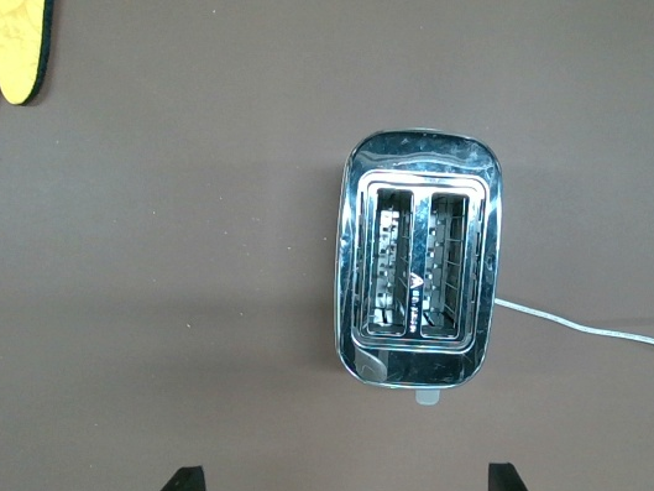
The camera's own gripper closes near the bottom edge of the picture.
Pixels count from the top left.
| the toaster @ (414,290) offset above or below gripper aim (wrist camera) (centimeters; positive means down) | -3.3 |
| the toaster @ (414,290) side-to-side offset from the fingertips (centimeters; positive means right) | 4.9 |
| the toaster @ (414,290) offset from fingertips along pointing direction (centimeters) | 30.9 |
